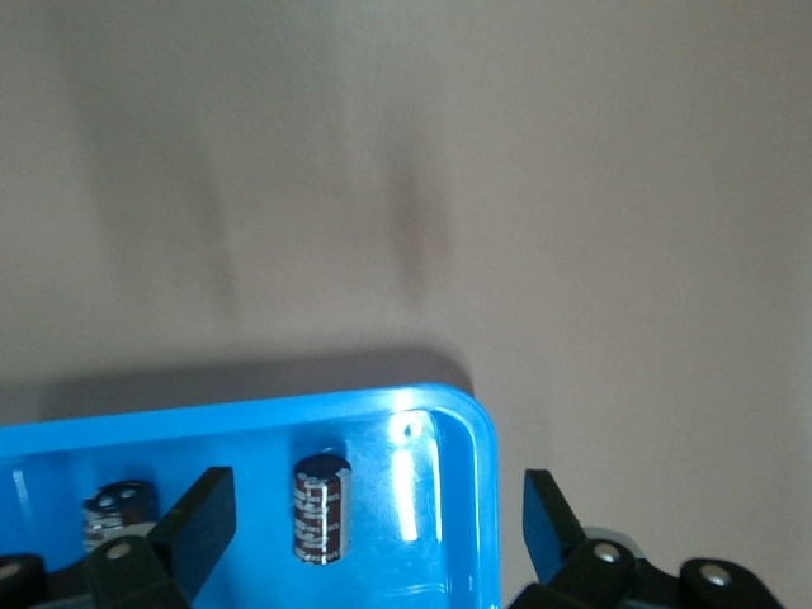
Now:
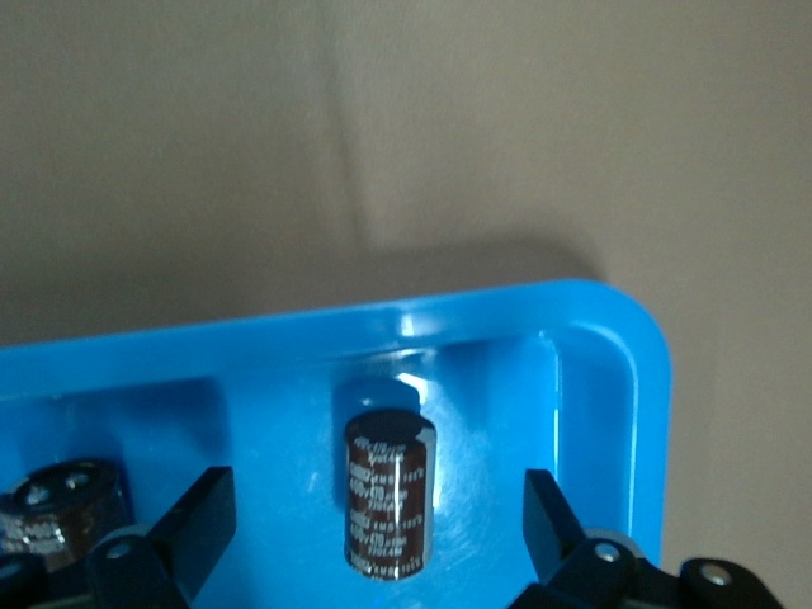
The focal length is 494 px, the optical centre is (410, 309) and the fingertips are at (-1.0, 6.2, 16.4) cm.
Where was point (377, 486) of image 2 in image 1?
[310, 503]
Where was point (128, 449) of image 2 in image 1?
[159, 476]
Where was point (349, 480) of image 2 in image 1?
[294, 499]
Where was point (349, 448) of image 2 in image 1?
[295, 479]
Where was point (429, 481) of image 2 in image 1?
[344, 502]
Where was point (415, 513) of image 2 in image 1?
[334, 521]
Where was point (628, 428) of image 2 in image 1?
[472, 482]
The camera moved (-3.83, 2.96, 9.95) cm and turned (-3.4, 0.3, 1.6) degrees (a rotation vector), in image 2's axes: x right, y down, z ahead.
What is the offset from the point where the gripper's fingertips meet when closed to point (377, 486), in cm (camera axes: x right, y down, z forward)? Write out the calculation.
Same point in image 1: (310, 503)
Lens distortion: small
Corrected for the turn = (310, 503) rotated by (3.4, -0.3, -1.6) degrees = (314, 473)
Shift in x = 314 - 377 = -63 px
Pixels from centre = 314 - 410 = -96 px
Depth = (focal length × move right - pixels from centre × move ahead) / shift = (494 × (-3.83) - (-96) × 9.95) / (-63) = (-1892.02 - (-955.2)) / (-63) = -936.82 / (-63) = 14.9 cm
Right of the camera = (x - centre x) × depth / focal length = (377 - 410) × 14.9 / 494 = -1.0 cm
Down from the camera = (y - centre y) × depth / focal length = (486 - 309) × 14.9 / 494 = 5.3 cm
Offset = (right, down, depth) - fingertips = (-1.0, 5.3, 14.9) - (-1.0, 6.2, 16.4) = (0.0, -0.9, -1.5) cm
If I closed now, would that point be between the fingertips? maybe
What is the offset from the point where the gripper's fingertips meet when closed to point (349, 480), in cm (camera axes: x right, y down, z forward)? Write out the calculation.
Same point in image 1: (294, 499)
Lens distortion: small
Corrected for the turn = (294, 499) rotated by (3.4, -0.3, -1.6) degrees = (299, 469)
Shift in x = 299 - 349 = -50 px
Pixels from centre = 299 - 410 = -111 px
Depth = (focal length × move right - pixels from centre × move ahead) / shift = (494 × (-3.83) - (-111) × 9.95) / (-50) = (-1892.02 - (-1104.45)) / (-50) = -787.57 / (-50) = 15.8 cm
Right of the camera = (x - centre x) × depth / focal length = (349 - 410) × 15.8 / 494 = -2.0 cm
Down from the camera = (y - centre y) × depth / focal length = (480 - 309) × 15.8 / 494 = 5.5 cm
Offset = (right, down, depth) - fingertips = (-2.0, 5.5, 15.8) - (-1.0, 6.2, 16.4) = (-1.0, -0.7, -0.6) cm
If I closed now, would that point be between the fingertips? yes
